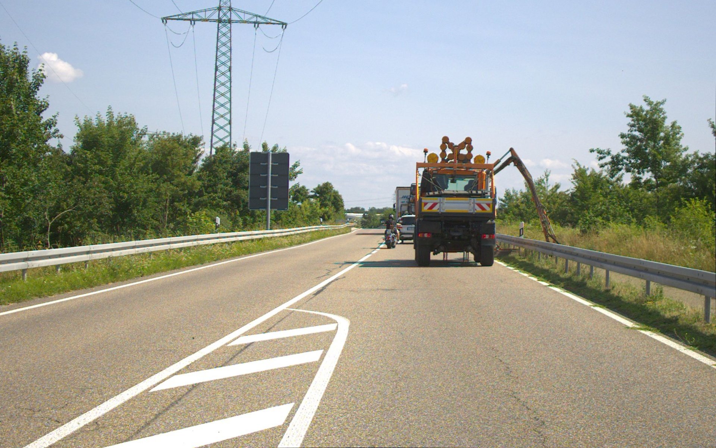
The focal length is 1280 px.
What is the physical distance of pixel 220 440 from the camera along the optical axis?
8461 millimetres

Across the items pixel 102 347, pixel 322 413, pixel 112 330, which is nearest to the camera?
pixel 322 413

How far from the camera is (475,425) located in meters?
9.15

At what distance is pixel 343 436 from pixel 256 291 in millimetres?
15266

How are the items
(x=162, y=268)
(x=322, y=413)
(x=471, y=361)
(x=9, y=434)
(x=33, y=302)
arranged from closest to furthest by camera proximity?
(x=9, y=434)
(x=322, y=413)
(x=471, y=361)
(x=33, y=302)
(x=162, y=268)

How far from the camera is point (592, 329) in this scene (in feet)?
54.8

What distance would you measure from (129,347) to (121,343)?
45cm

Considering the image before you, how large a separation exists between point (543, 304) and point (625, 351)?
704cm

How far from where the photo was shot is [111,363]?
494 inches

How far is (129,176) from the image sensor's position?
55467 millimetres

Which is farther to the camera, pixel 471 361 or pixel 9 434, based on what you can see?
pixel 471 361

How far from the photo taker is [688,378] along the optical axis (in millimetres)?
11714

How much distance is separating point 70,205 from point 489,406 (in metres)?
45.2

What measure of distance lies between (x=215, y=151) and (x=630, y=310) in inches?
2429

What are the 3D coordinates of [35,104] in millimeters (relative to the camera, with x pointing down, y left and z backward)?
(-4013, 11230, -44858)

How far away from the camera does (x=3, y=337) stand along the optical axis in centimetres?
1511

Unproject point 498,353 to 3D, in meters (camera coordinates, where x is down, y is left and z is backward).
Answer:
(1.43, -1.54, -13.76)

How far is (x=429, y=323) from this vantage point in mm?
17403

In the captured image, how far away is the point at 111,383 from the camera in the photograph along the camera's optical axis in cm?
1121

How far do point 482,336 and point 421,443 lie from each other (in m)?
7.30

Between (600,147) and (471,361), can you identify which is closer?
(471,361)

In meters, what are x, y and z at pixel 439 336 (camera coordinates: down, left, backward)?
(1.42, -1.03, -15.60)
